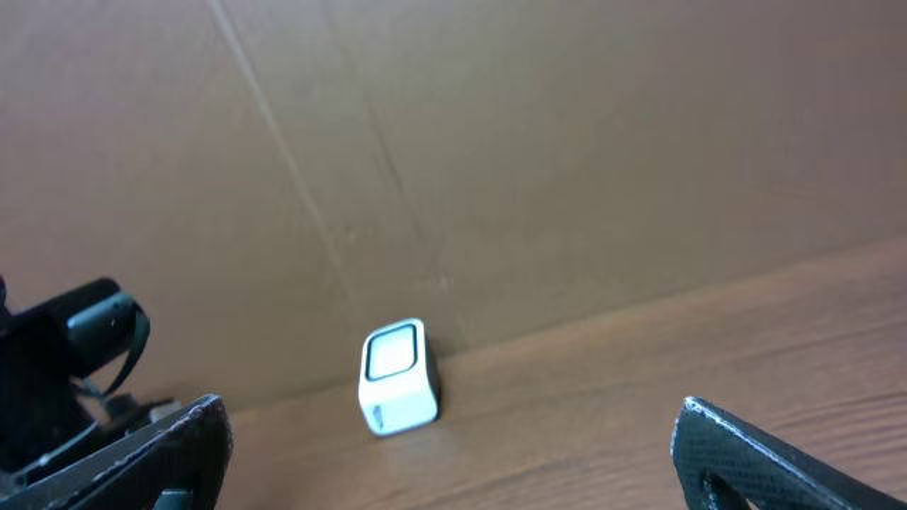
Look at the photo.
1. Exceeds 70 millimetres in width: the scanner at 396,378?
Yes.
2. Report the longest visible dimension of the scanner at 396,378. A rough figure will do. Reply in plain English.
Looks like 140 millimetres.
